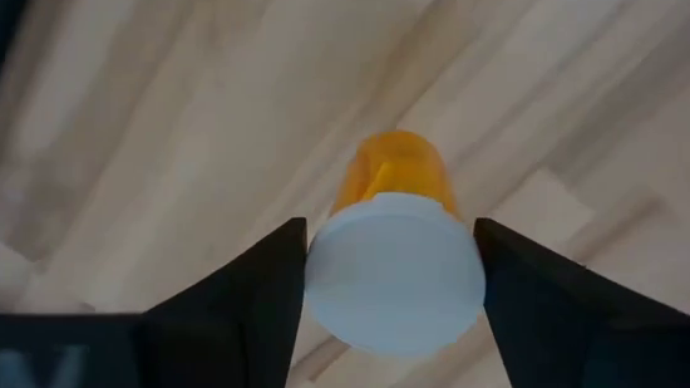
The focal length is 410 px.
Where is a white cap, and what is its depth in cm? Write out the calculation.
Pixel: (394, 263)
Edge pixels: (306, 274), (483, 274)
Size in pixels = 483 - 306 = 177 px
Actual size: about 4.1 cm
Distance from the camera = focal length * actual size / size in pixels = 410 * 4.1 / 177 = 9.5 cm
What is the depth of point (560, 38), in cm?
18.5
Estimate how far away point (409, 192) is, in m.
0.103
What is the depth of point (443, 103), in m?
0.200
